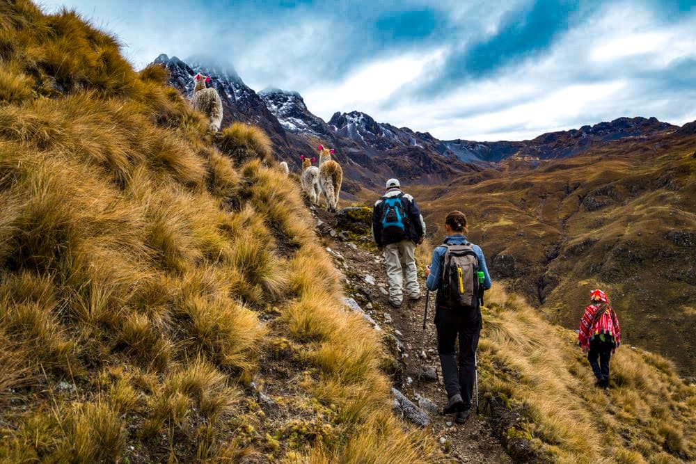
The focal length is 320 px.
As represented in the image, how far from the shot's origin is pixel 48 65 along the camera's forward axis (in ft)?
17.8

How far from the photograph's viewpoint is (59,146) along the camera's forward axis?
12.4ft

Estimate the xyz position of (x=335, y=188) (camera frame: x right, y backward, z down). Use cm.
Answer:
(-49, -1222, -164)

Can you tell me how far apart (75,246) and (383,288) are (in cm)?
606

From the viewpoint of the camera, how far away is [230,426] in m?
2.35

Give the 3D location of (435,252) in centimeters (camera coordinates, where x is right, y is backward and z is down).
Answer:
(132, -488, 31)

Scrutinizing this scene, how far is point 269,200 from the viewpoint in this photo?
6918mm

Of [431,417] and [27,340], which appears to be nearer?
[27,340]

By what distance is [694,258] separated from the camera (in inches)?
2926

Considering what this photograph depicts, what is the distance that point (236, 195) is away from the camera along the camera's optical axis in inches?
259

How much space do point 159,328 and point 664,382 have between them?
14.1 m

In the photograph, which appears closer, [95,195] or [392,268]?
[95,195]

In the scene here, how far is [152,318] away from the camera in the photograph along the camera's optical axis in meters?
2.71

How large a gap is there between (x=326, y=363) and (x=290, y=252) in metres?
3.02

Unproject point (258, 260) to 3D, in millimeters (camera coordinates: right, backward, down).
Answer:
(-1272, -4582, 406)

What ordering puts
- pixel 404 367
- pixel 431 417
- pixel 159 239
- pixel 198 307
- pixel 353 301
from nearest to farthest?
1. pixel 198 307
2. pixel 159 239
3. pixel 431 417
4. pixel 404 367
5. pixel 353 301

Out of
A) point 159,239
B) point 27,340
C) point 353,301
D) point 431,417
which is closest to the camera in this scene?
point 27,340

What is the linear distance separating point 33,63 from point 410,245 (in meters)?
7.35

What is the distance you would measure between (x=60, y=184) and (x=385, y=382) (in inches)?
152

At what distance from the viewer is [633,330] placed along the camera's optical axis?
210 feet

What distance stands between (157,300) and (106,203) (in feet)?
4.24

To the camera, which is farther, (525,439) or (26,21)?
(26,21)

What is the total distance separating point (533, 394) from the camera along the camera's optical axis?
516 cm
